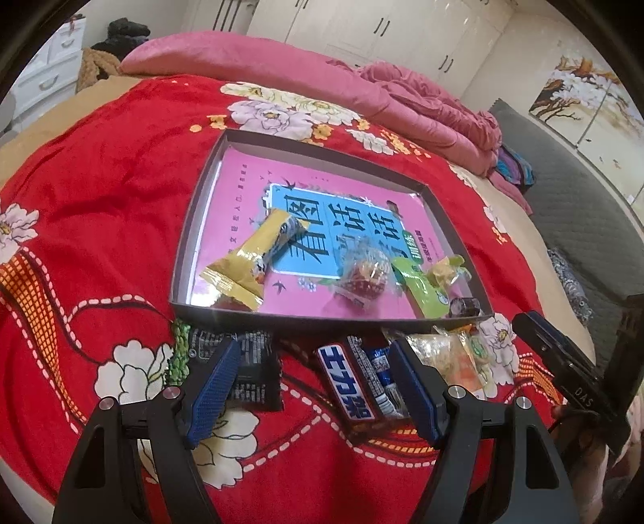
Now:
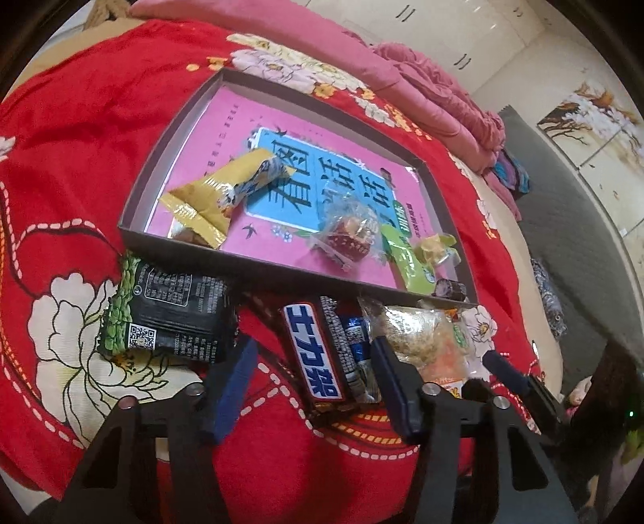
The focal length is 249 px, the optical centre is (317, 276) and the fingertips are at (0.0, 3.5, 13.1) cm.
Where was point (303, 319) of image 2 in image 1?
[335, 357]
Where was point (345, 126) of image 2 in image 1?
[347, 167]
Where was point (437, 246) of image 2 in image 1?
[447, 269]
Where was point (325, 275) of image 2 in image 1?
[349, 319]
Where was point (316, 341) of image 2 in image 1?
[348, 374]
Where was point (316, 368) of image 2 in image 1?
[350, 396]
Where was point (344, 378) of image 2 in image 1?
[374, 401]
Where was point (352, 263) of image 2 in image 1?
[371, 302]
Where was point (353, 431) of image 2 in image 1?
[388, 445]
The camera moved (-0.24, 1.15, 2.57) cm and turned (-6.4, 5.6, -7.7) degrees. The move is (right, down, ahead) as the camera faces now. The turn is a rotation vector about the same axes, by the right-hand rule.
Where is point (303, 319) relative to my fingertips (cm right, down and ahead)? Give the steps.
In image 1: (335, 357)
Lens distortion: small
With the camera's turn undone = (335, 357) rotated by (6.4, -5.6, 7.7) degrees = (302, 327)
Shift in y = 327 − 319 = 8 px, too small to triangulate
Estimated depth ≈ 12.7 cm
Right of the camera = (x − centre x) × depth / focal length = (303 − 317) × 12.7 / 249 = -0.7 cm
Down from the camera = (y − centre y) × depth / focal length = (319 − 276) × 12.7 / 249 = 2.2 cm
Offset = (right, down, depth) − fingertips = (-0.7, 2.2, 12.7) − (0.0, 3.5, 13.1) = (-0.7, -1.3, -0.4) cm
Between the fingers? maybe
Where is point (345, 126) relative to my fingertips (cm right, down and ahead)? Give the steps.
In image 1: (347, 167)
Lens distortion: too large to triangulate
Estimated depth ≈ 26.8 cm
Right of the camera ≈ 3.5 cm
Down from the camera ≈ -18.6 cm
Offset = (right, down, depth) − fingertips = (3.5, -18.6, 26.8) − (0.0, 3.5, 13.1) = (3.5, -22.1, 13.7) cm
Between the fingers? no
